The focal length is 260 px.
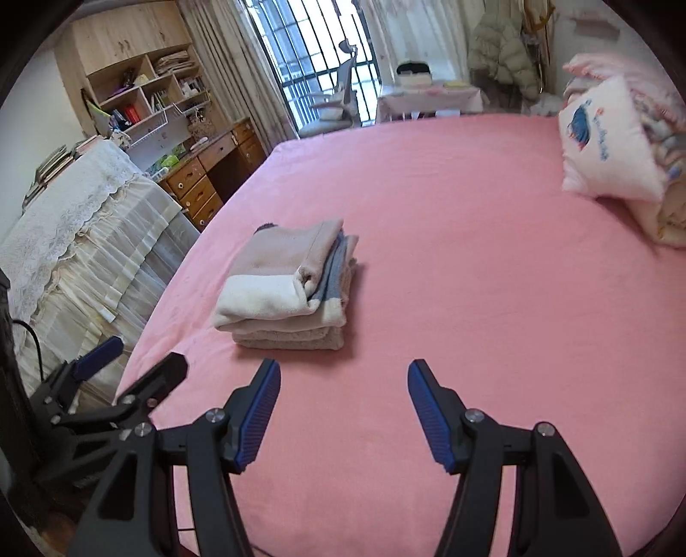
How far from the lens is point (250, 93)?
167.9 centimetres

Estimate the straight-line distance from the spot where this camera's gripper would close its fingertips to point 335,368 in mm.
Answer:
304

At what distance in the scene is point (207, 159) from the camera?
4.887 ft

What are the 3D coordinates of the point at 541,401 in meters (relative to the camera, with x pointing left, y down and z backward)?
(-0.293, 0.159, -0.286)

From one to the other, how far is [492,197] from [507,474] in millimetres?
646

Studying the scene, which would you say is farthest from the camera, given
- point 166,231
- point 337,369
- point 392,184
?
point 166,231

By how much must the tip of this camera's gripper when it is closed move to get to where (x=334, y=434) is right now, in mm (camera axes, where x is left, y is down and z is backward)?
(15, 169, -221)

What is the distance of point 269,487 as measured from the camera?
309 mm

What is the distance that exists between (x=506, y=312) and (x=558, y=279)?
157 millimetres

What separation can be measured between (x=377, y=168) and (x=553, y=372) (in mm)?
790

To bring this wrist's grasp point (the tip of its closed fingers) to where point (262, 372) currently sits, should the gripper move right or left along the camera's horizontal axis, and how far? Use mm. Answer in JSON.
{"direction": "left", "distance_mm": 37}

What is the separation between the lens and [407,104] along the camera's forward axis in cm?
127.1

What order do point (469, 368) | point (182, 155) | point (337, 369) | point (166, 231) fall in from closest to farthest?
point (469, 368) < point (337, 369) < point (166, 231) < point (182, 155)

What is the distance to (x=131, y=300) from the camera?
0.89 m

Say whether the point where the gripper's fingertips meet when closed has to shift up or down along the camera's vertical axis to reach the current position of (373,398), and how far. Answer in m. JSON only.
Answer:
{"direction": "down", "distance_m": 0.118}

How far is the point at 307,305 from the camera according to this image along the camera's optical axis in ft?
1.17

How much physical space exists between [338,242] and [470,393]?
326 millimetres

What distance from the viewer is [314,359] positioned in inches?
17.53

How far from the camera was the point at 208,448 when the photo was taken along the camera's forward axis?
0.07 metres

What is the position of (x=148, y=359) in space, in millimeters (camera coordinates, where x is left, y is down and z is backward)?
(502, 165, -525)

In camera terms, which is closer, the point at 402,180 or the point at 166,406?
the point at 166,406

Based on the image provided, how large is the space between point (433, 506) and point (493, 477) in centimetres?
30.1

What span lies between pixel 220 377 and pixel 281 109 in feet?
7.58

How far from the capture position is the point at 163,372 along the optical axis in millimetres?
109

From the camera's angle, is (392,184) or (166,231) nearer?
(392,184)

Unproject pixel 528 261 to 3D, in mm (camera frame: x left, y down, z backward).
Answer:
(-386, -71, -450)

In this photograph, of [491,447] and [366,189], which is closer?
[491,447]
